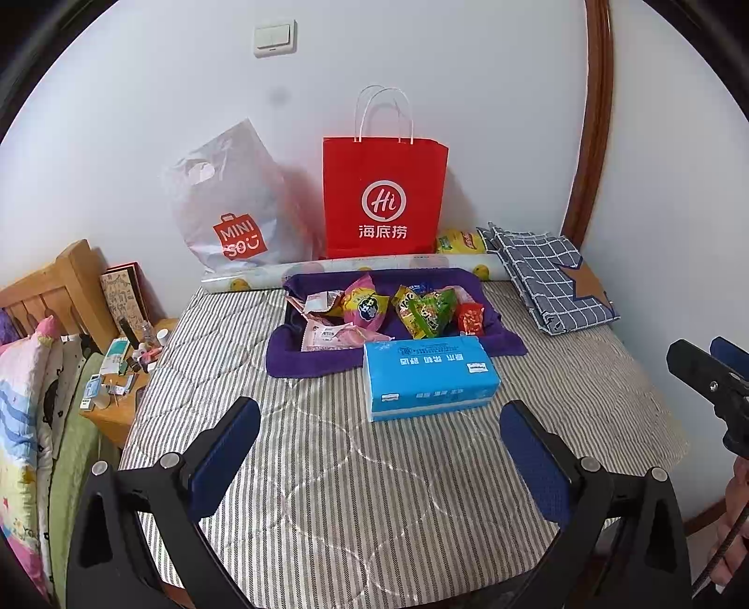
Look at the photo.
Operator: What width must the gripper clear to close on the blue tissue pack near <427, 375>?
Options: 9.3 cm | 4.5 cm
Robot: 9.3 cm
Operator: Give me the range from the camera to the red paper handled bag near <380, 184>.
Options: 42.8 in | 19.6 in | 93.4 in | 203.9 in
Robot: 19.6 in
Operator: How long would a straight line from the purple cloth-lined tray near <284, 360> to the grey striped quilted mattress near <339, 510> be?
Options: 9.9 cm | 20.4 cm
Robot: 20.4 cm
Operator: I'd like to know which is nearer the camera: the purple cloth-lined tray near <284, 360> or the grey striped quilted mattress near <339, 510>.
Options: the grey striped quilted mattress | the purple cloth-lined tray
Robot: the grey striped quilted mattress
